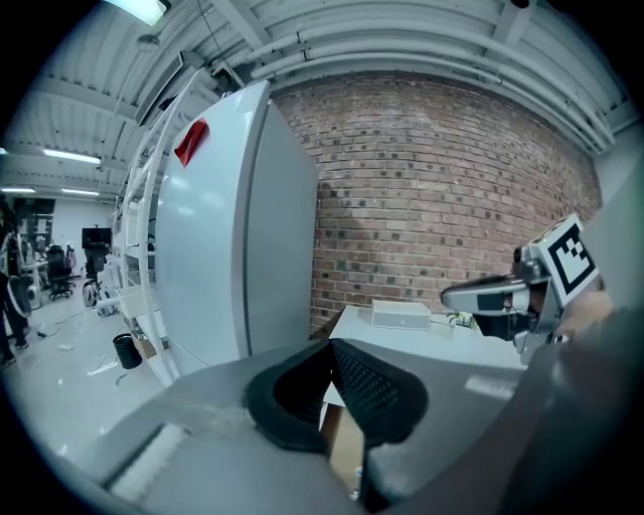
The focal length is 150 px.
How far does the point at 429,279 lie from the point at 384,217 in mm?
398

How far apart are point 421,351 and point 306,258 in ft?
1.946

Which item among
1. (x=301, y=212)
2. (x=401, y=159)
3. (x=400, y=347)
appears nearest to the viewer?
(x=400, y=347)

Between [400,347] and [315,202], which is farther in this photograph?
[315,202]

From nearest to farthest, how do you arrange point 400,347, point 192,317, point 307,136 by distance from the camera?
point 192,317
point 400,347
point 307,136

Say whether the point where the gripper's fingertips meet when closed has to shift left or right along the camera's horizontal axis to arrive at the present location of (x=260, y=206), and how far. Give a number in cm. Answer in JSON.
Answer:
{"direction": "left", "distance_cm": 17.6}

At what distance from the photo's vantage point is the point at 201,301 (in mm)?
317

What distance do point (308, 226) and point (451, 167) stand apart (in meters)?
0.860

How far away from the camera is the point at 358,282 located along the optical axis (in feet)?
2.631

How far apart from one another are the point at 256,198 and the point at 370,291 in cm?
68.7

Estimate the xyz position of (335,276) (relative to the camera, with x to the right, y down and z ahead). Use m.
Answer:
(0.060, 0.084, 0.835)

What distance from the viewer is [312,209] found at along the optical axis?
733mm

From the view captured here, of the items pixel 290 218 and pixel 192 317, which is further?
pixel 290 218

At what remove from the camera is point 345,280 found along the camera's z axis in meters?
0.821

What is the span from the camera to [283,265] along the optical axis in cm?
51.1

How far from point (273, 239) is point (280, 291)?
177 millimetres

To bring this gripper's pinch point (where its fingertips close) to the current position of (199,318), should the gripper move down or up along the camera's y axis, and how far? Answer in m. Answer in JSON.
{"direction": "down", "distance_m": 0.100}

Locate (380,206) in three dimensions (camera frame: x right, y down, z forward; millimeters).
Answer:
(295, -287, 746)

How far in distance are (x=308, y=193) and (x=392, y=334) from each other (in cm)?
69.7

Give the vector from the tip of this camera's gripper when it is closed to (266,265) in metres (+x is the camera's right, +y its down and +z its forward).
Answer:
(-0.175, -0.042, 0.306)

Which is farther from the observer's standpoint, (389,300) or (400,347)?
(389,300)

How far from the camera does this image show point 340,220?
0.808 metres

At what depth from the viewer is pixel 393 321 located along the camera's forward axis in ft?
1.815

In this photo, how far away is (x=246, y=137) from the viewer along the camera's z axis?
26.6cm

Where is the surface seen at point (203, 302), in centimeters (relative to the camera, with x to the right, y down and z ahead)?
(-30.3, 10.4, 31.5)

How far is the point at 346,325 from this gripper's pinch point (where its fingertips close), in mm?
536

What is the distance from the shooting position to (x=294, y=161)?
500 millimetres
